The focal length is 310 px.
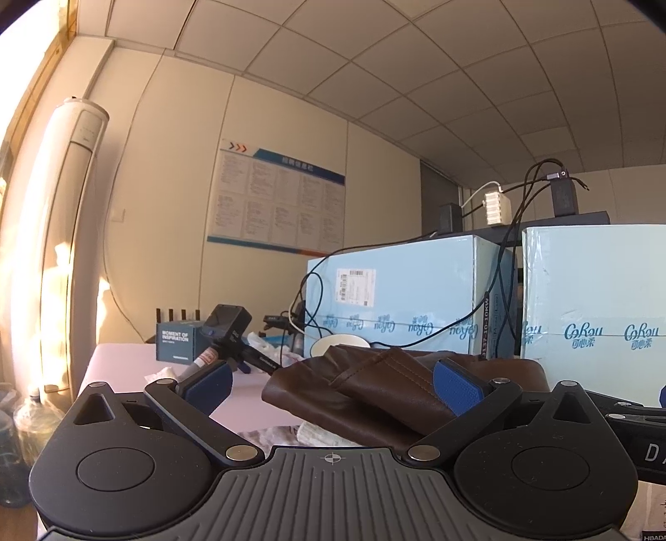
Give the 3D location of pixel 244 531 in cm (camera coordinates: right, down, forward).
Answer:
(-1.5, 3.9, 3.7)

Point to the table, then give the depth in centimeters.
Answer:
(121, 358), 60.0 centimeters

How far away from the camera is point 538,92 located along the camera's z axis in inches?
71.17

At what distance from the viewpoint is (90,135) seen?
1.047 metres

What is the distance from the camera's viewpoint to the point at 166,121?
1.719m

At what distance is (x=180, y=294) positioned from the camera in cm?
183.0

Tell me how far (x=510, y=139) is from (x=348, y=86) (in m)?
1.833

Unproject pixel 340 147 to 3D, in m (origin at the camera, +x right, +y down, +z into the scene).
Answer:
(0.052, -1.291, 2.690)

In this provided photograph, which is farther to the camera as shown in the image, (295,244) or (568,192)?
(295,244)

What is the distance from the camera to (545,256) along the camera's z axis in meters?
0.332

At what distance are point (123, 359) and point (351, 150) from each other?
2713mm

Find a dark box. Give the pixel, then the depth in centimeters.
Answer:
[177,341], 66.6 centimeters

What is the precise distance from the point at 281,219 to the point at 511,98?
7.383 ft

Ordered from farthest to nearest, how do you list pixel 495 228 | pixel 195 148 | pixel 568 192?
pixel 195 148
pixel 495 228
pixel 568 192

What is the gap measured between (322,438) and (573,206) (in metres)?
0.462

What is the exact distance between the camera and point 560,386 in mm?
83

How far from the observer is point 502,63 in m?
1.620

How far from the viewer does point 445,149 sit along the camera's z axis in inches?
123.83

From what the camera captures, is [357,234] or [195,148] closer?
[195,148]
